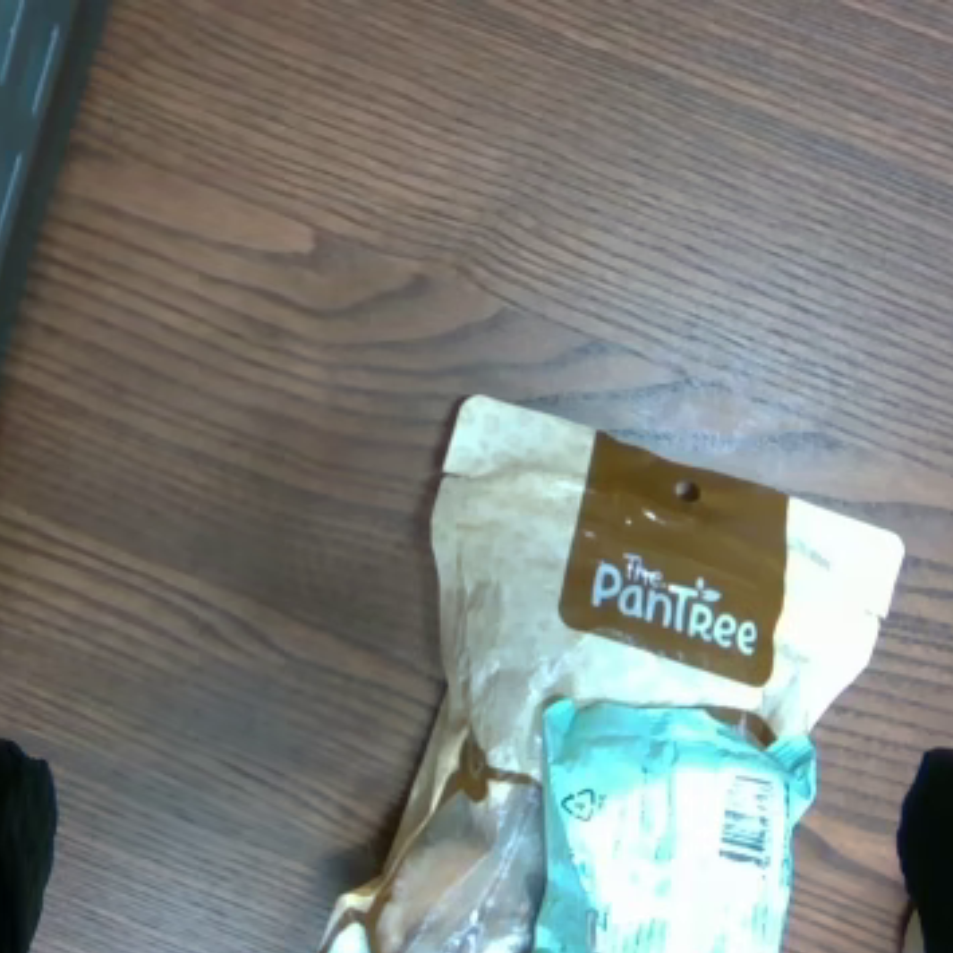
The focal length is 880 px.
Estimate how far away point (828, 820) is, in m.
0.293
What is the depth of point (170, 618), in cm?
29.2
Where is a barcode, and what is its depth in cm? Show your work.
Position in the image: (744, 830)
Edge pixels: (742, 863), (754, 778)
Size in pixels = √((754 - 742)² + (863 - 778)²) = 86 px
Physical size ≈ 2.3 cm
Depth = focal length · physical size / size in pixels = 880 · 2.3 / 86 = 23.5 cm
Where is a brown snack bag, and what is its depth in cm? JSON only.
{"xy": [650, 586], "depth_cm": 25.8}
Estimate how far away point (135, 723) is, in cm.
29.4
